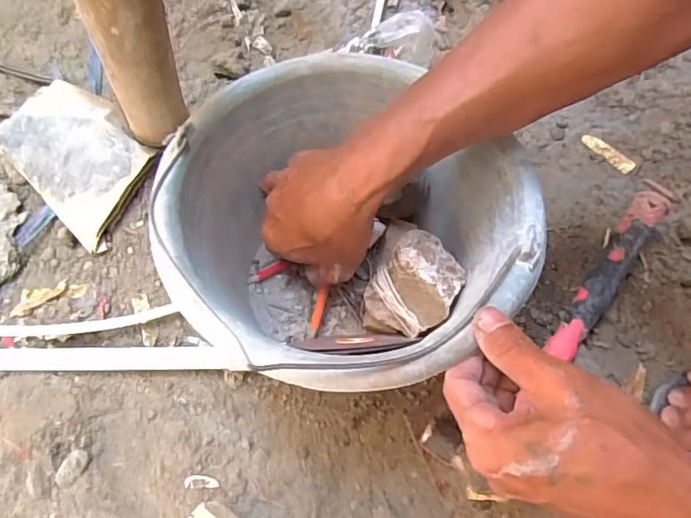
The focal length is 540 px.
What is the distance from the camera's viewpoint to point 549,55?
30.3 cm

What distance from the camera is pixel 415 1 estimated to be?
0.662 metres

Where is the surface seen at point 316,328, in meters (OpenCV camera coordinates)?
(-0.025, 0.060, 0.467)

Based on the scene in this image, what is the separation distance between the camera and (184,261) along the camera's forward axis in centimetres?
34.3

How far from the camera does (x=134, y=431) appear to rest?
47.5cm

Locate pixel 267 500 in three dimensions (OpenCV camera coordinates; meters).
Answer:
(-0.067, 0.209, 0.457)

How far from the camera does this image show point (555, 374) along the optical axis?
0.279 metres

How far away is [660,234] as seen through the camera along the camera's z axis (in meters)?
0.545

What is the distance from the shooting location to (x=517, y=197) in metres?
0.375

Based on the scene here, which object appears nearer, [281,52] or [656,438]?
[656,438]

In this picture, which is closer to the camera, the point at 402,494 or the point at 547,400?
the point at 547,400

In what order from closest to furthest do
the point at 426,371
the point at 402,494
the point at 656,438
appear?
1. the point at 656,438
2. the point at 426,371
3. the point at 402,494

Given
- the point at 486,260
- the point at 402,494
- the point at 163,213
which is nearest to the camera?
the point at 163,213

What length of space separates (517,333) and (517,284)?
0.144ft

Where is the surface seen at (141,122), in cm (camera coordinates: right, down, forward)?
(-19.7, -13.2, 52.1)

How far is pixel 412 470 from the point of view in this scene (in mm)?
469

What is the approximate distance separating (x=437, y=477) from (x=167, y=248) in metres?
0.296

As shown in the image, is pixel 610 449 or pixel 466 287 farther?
pixel 466 287

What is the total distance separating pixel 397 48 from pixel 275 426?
0.382m

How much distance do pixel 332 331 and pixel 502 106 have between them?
0.241 metres

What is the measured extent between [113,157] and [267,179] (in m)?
0.196

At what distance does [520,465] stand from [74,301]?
1.419 ft

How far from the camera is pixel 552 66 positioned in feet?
1.007
